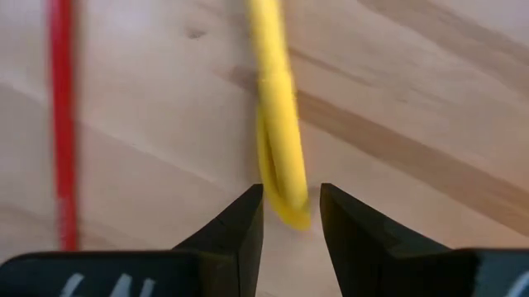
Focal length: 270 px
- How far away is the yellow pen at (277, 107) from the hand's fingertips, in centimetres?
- Around 3.6 centimetres.
